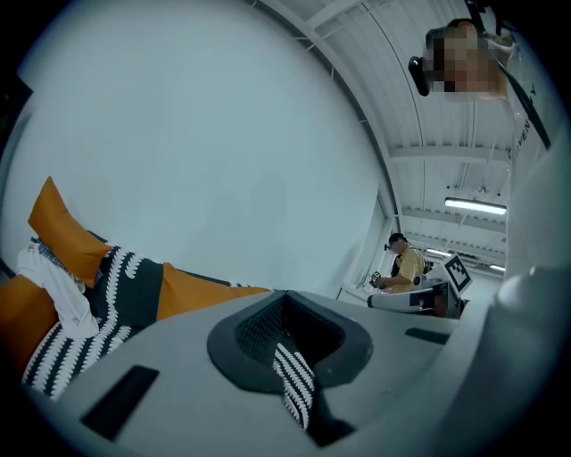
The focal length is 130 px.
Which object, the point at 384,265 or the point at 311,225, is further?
the point at 384,265

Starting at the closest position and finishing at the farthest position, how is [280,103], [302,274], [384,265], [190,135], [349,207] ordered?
[190,135], [280,103], [302,274], [349,207], [384,265]

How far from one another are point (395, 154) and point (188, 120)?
2429mm

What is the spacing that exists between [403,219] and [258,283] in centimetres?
410.6

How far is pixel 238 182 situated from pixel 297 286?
0.849 meters

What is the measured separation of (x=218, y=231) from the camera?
0.613 meters

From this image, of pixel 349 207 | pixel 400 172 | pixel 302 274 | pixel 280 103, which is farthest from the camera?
pixel 400 172

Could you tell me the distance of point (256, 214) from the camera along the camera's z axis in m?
0.724

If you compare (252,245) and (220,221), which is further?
(252,245)

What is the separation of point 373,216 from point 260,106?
2.677 metres

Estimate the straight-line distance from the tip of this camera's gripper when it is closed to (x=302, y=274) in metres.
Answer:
0.979

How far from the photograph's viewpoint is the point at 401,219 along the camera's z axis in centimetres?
298.0

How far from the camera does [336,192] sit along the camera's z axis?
1153 millimetres

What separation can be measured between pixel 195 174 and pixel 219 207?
0.610ft

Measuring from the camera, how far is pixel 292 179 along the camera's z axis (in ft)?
2.739

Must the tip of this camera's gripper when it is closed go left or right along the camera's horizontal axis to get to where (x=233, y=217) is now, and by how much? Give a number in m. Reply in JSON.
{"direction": "left", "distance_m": 0.268}

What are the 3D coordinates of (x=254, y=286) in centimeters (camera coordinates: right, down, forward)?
(-18.6, 36.2, 77.3)

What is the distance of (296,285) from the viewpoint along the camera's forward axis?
1.000 meters

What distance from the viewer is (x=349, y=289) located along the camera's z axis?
1.457 meters

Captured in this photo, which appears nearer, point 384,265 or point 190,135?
point 190,135

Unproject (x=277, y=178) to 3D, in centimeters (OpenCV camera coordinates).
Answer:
(-4.3, -29.2, 77.1)

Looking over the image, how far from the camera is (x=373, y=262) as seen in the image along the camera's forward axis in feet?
9.650

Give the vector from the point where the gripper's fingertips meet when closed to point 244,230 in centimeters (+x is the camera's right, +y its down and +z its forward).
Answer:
(-22.6, -3.4, 58.3)

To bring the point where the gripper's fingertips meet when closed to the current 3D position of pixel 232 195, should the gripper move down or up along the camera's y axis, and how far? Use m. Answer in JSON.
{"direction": "up", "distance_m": 0.208}

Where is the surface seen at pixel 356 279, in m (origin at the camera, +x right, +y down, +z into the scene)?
(1.353, 1.004, 2.283)

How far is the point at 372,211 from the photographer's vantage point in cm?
181.4

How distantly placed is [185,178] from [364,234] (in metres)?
1.986
